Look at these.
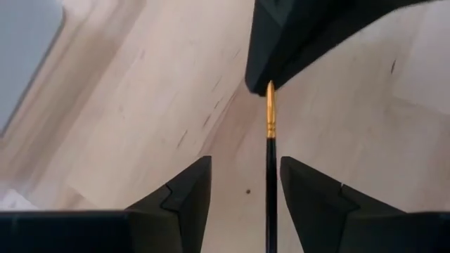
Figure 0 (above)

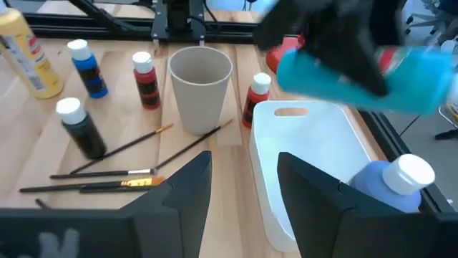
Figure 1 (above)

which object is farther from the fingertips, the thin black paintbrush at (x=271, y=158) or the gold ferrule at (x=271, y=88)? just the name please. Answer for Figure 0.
the gold ferrule

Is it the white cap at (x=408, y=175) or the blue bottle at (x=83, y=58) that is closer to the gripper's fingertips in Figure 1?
the white cap

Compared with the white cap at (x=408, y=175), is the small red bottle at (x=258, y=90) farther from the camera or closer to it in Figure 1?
farther

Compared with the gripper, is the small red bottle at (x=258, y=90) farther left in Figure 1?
no

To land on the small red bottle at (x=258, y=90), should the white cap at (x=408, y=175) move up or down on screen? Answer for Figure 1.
up

